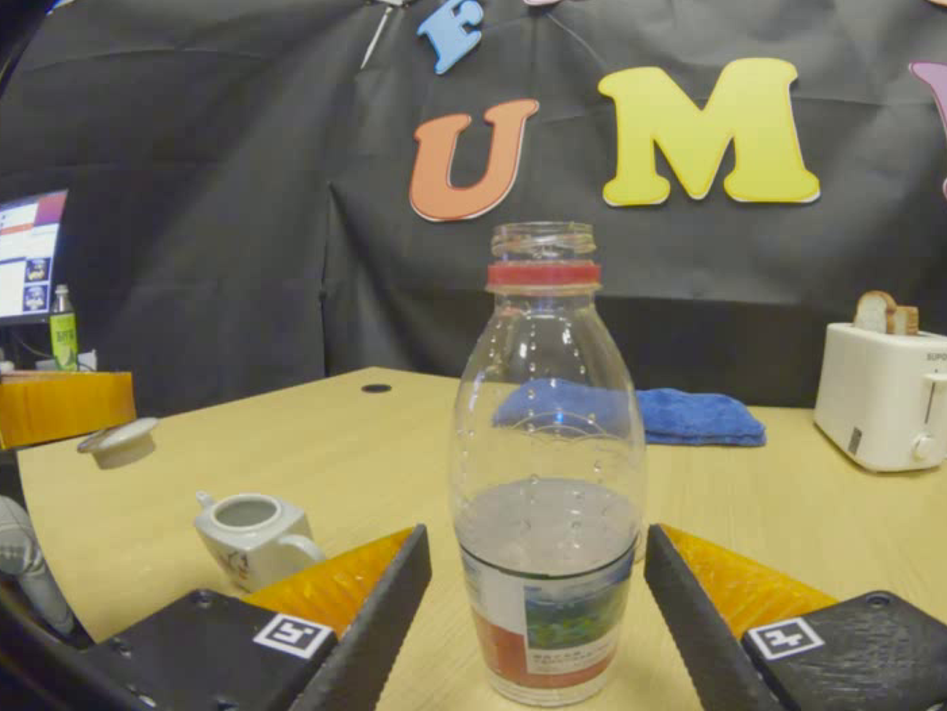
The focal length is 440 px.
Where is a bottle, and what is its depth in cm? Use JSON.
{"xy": [545, 485], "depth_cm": 11.6}
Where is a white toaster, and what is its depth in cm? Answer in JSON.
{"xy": [893, 375], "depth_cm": 33.6}
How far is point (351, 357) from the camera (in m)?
1.022
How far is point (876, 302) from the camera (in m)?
0.421
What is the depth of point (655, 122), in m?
0.627
